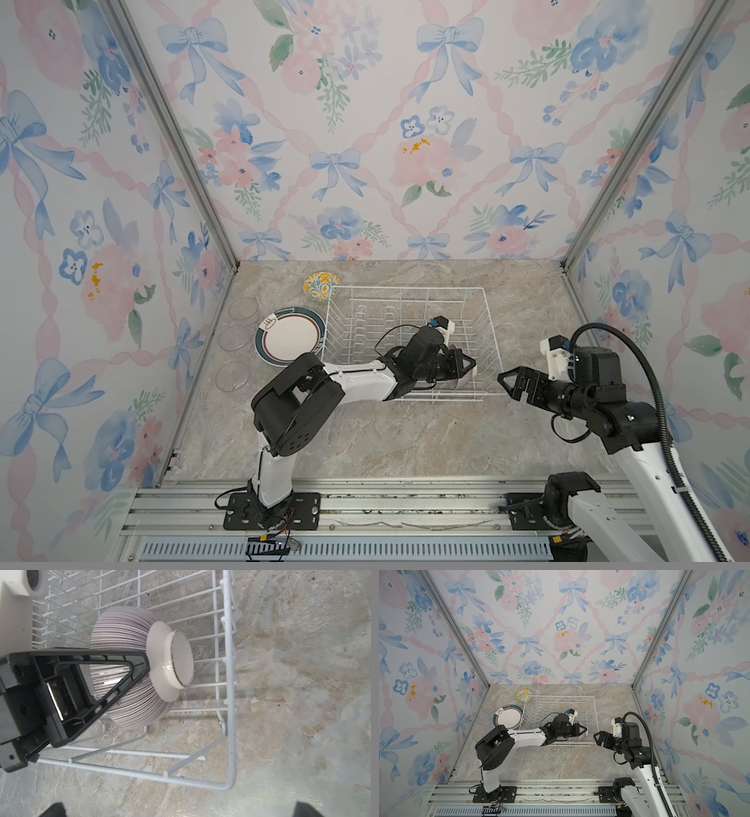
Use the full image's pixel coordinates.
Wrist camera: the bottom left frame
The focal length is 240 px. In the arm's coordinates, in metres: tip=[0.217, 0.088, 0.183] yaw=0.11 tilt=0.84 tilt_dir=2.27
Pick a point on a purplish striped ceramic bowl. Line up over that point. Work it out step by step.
Purplish striped ceramic bowl: at (122, 629)
Spot straight below the gripper: (267, 764)
Offset right in the image ≈ -0.086 m
Offset up in the image ≈ 0.111 m
Image right, in the arm's axes = (cos(yaw), sin(yaw)) = (cos(0.11), sin(0.11)) = (0.994, 0.110)
Image up, in the arm's axes = (-sin(yaw), cos(yaw)) = (-0.110, 0.994)
Move = offset right · image right + offset up · image up = -0.086 · (0.994, 0.110) + 0.111 · (-0.110, 0.994) = (-0.098, 0.101) m
Goal = tip + move = (0.217, 0.088) + (-0.098, 0.101) = (0.119, 0.189) m
Length of the move = √((-0.098)² + 0.101²) = 0.141 m
Already lined up (within 0.02 m)? 0.141 ≥ 0.02, so no
